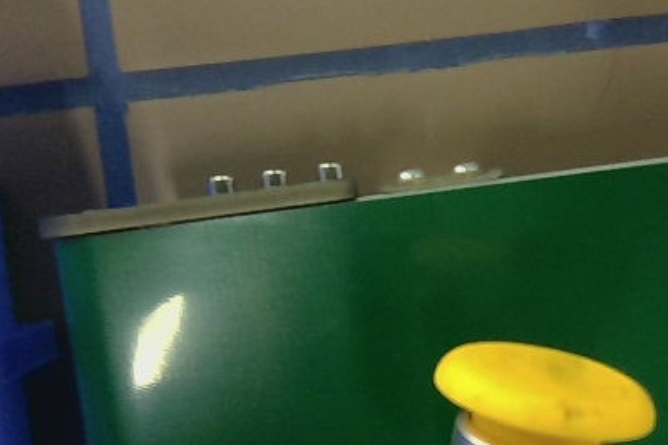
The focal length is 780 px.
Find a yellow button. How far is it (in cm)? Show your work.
Location: (548, 405)
Endpoints: (436, 383), (653, 426)
Span in pixels = sqrt((653 - 436)^2 + (426 - 383)^2) = 221 px
Real span ≈ 4.1 cm
Distance from the camera = focal length * real span / span in pixels = 780 * 4.1 / 221 = 14.5 cm
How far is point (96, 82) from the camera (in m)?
0.26
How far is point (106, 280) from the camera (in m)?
0.20
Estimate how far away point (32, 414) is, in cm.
26.5
